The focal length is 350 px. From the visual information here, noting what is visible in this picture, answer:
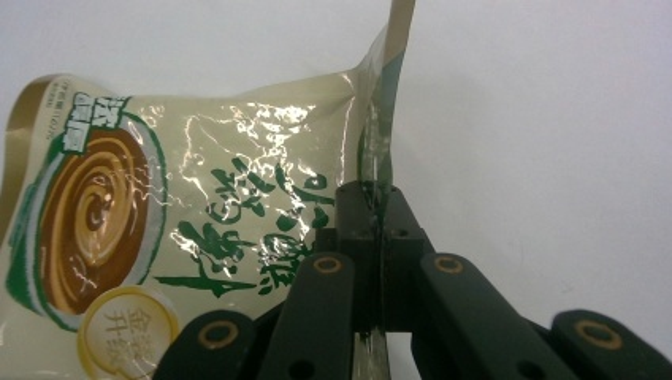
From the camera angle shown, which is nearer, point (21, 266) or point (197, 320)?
point (197, 320)

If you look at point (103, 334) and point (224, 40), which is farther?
point (224, 40)

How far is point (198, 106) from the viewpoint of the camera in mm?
126

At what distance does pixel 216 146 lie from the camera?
0.123 metres

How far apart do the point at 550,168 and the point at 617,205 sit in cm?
2.7

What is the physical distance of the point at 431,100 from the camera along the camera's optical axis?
0.147m

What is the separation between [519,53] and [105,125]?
0.172m

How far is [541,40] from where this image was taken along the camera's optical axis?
15.8 cm

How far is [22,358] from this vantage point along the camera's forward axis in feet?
0.339

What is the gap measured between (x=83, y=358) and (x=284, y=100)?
0.107 meters

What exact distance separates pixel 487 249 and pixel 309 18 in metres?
0.129

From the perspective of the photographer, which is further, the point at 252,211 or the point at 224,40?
the point at 224,40

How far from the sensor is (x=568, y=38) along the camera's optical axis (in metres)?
0.159

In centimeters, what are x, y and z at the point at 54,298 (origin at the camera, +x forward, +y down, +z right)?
(10.6, 3.4, -8.7)

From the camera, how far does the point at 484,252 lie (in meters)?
0.124

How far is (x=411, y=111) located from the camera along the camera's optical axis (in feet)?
0.476

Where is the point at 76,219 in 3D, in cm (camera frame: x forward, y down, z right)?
(10.9, 1.0, -8.3)
